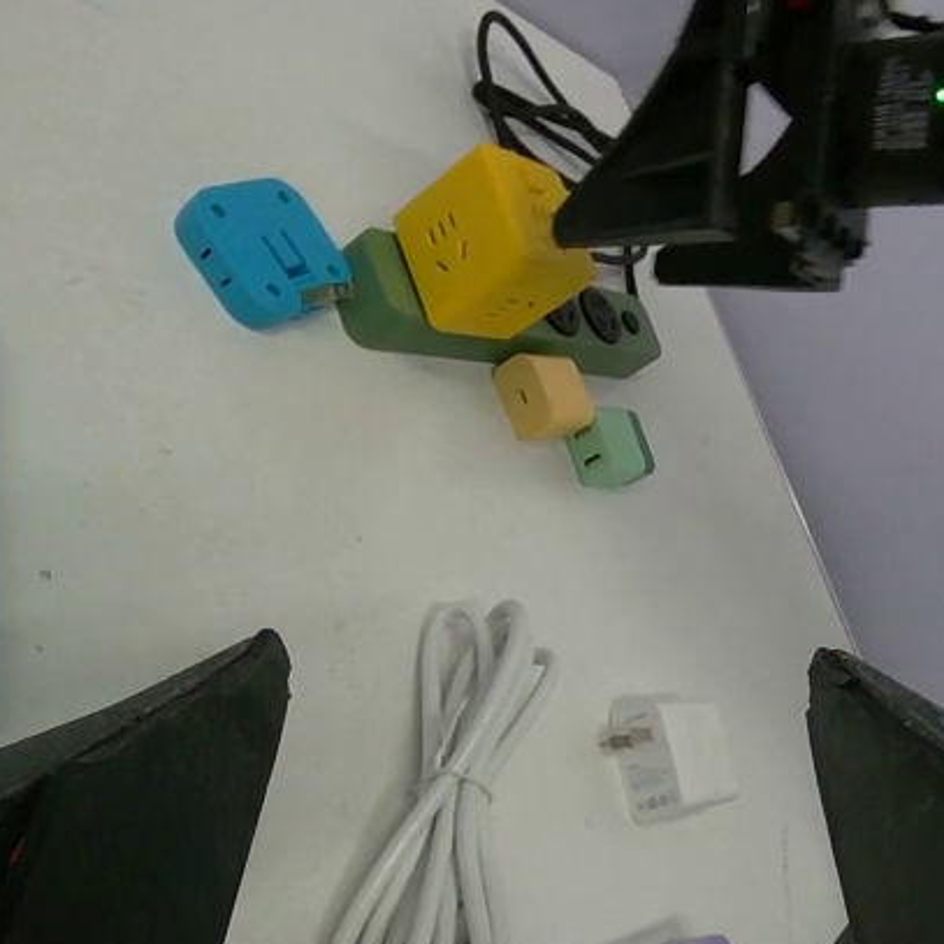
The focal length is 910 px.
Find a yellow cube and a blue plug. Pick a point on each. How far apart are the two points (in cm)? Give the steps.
Yellow cube: pixel (488, 267), depth: about 38.4 cm
Blue plug: pixel (251, 237), depth: about 36.0 cm
Gap in the image plane: about 9.2 cm
Depth gap = 38.4 - 36.0 = 2.4 cm
Total distance = sqrt(gap in the image plane^2 + depth gap^2) = sqrt(9.2^2 + 2.4^2) = 9.5 cm
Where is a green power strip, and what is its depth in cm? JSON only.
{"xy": [601, 330], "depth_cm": 53.6}
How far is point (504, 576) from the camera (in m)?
0.431
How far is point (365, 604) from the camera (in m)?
0.357
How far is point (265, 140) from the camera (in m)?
0.413
